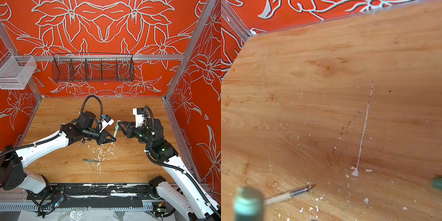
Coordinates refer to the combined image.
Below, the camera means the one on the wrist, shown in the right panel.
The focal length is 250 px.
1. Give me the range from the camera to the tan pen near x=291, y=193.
approximately 44 centimeters
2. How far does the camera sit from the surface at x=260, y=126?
approximately 58 centimeters
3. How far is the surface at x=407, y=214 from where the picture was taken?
approximately 37 centimeters
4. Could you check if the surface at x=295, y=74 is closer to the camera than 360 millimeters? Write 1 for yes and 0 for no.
0
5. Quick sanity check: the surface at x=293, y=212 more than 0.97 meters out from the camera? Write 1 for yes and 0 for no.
0
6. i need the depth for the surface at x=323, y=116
approximately 52 centimeters
